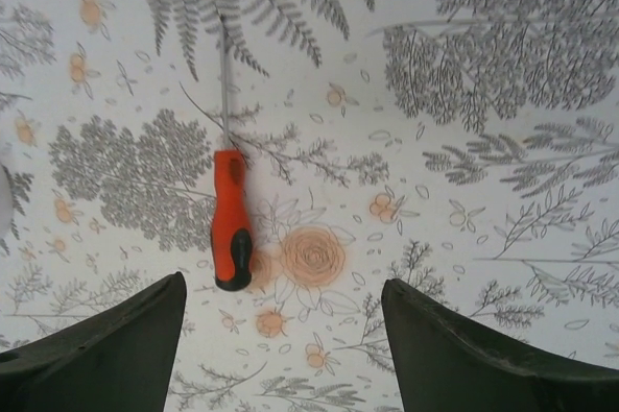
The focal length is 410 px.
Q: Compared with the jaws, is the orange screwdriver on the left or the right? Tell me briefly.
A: Pretty sure it's left.
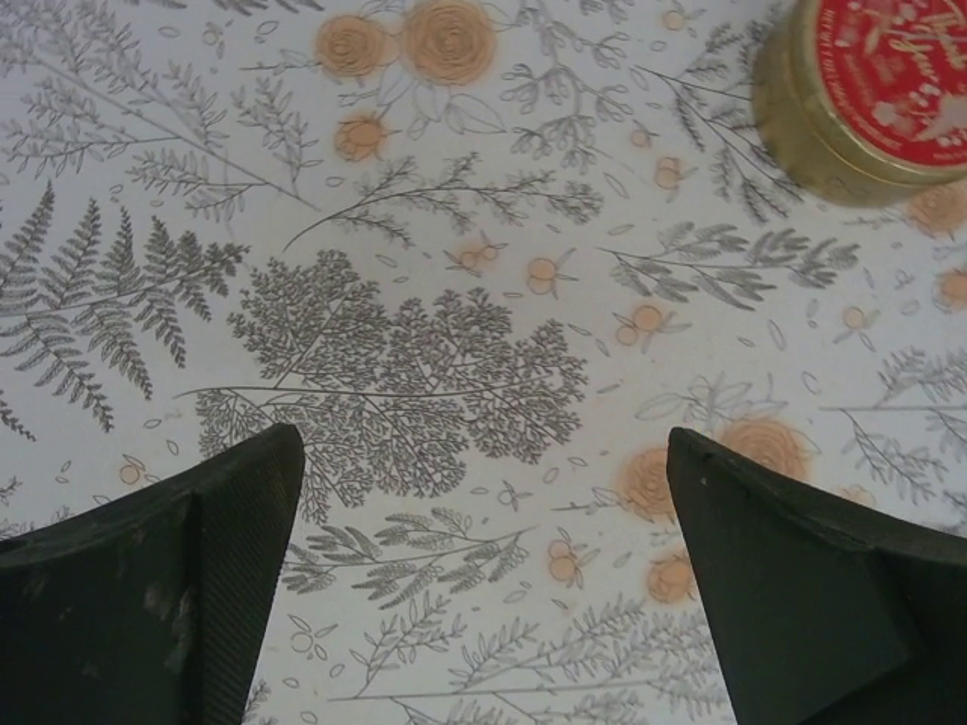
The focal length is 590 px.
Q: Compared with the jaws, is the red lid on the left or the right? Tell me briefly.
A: Pretty sure it's right.
